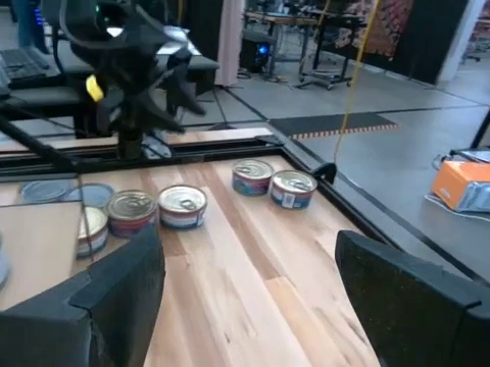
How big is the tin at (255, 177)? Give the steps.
Real size: about 7.8 cm
Opposite edges: (232, 177), (271, 177)
Size in pixels = 271 - 232 = 39 px
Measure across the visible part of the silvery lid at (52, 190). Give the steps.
Real size: about 8.3 cm
Opposite edges: (20, 193), (70, 189)
Size in pixels = sqrt((70 - 20)^2 + (193 - 189)^2) = 50 px
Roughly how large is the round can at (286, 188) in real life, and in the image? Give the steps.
Real size: about 7.7 cm
Opposite edges: (272, 186), (312, 193)
Size in pixels = sqrt((312 - 272)^2 + (193 - 186)^2) = 41 px
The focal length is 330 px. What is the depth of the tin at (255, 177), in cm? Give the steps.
Distance from the camera = focal length * real size / size in pixels = 330 * 7.8 / 39 = 66.0 cm
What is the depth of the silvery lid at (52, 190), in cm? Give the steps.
Distance from the camera = focal length * real size / size in pixels = 330 * 8.3 / 50 = 54.8 cm
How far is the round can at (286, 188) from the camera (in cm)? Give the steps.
Distance from the camera = focal length * real size / size in pixels = 330 * 7.7 / 41 = 62.0 cm
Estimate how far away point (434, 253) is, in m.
1.884
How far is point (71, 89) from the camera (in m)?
0.954
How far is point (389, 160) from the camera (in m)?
2.898
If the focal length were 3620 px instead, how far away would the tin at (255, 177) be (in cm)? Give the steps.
Distance from the camera = focal length * real size / size in pixels = 3620 * 7.8 / 39 = 724.0 cm
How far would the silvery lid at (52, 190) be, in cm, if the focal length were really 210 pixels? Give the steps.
Distance from the camera = focal length * real size / size in pixels = 210 * 8.3 / 50 = 34.9 cm
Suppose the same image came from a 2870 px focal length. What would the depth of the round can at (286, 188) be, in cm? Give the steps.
Distance from the camera = focal length * real size / size in pixels = 2870 * 7.7 / 41 = 539.0 cm
